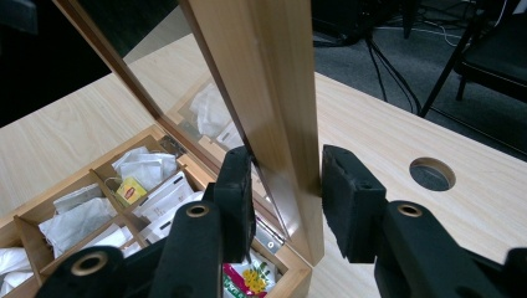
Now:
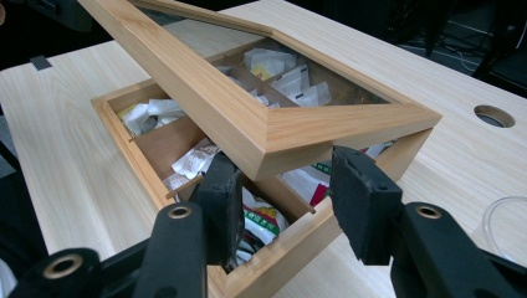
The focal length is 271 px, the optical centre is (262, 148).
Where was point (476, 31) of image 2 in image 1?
[458, 0]
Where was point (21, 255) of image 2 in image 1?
out of view
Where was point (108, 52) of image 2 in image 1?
[9, 140]
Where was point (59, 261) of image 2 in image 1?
on the gripper
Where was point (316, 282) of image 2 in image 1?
out of view
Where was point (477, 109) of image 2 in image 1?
[417, 162]
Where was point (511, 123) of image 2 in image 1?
[452, 181]
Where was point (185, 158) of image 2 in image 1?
out of view
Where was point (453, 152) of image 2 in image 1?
hidden
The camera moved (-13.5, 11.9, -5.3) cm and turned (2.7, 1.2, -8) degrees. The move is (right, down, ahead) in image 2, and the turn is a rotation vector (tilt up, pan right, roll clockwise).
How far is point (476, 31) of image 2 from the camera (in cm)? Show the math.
Same point in image 1: (458, 0)
Lens distortion: small
With the camera's turn undone = (458, 0) rotated by (-2.7, -1.2, 8) degrees = (462, 45)
Disparity in x = 462 - 476 = -14 px
Pixels from centre = 462 - 262 = 200 px
Depth = (focal length * move right - pixels from centre * move ahead) / disparity = (271 * (-13.5) - 200 * (-5.3)) / (-14) = (-3658.5 - (-1060)) / (-14) = -2598.5 / (-14) = 185.6 cm
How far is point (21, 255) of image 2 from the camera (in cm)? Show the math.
Same point in image 1: out of view, so can't triangulate
Depth by eye ~ 28.2 cm
